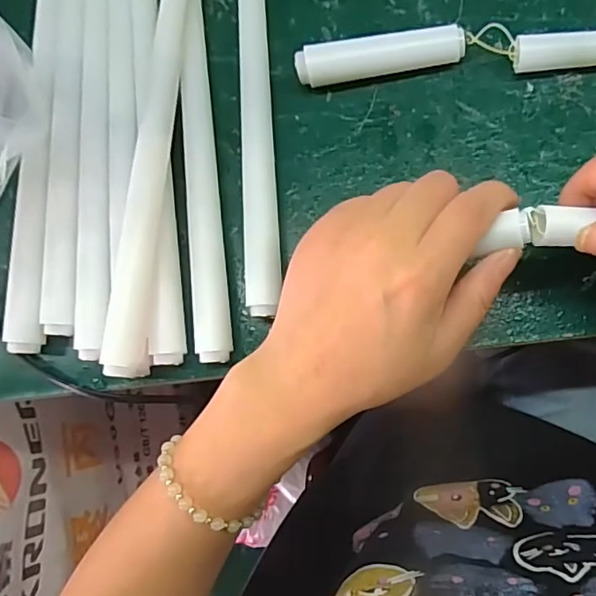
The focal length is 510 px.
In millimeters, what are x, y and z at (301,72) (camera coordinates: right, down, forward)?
(6, -116, 292)

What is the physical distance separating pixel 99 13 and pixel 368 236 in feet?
0.700

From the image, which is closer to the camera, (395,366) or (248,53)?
(395,366)

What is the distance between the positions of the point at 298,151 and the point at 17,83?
12.8 cm

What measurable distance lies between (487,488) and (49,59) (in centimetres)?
40.6

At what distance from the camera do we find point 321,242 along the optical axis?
222 mm

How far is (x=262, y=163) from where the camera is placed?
0.298 m

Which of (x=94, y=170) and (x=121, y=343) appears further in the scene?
(x=94, y=170)

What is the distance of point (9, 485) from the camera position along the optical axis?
1.780 ft

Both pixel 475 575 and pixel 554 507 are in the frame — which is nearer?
pixel 475 575

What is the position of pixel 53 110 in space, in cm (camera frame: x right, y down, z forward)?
(-12.4, -9.7, 32.3)

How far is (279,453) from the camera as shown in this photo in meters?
0.224

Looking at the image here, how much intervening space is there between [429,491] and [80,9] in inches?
15.18

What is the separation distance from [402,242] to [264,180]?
117 millimetres

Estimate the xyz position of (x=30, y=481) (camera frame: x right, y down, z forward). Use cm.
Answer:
(-26.8, 19.5, 57.8)

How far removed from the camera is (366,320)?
20.5cm

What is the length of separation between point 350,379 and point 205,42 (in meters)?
0.213

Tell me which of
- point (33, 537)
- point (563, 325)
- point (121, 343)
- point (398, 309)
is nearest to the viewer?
point (398, 309)

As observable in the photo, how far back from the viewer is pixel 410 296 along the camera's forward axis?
0.197 m

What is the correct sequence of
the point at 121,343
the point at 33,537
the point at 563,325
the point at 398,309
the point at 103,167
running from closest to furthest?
the point at 398,309
the point at 563,325
the point at 121,343
the point at 103,167
the point at 33,537

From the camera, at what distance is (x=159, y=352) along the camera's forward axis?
295mm

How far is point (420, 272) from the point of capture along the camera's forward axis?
0.196m

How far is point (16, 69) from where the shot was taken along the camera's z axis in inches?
10.72
